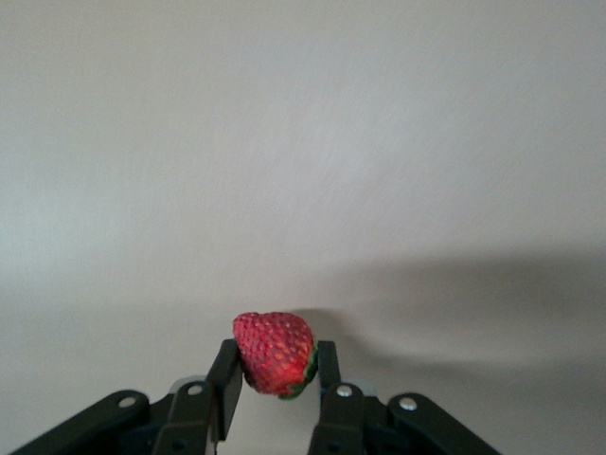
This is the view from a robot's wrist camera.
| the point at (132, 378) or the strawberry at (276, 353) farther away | The point at (132, 378). |
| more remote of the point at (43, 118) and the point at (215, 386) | The point at (43, 118). |
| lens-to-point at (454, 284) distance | 15.8 cm. |
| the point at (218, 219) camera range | 19.1 cm. |
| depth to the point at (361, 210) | 16.9 cm. |
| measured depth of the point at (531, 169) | 14.7 cm. |
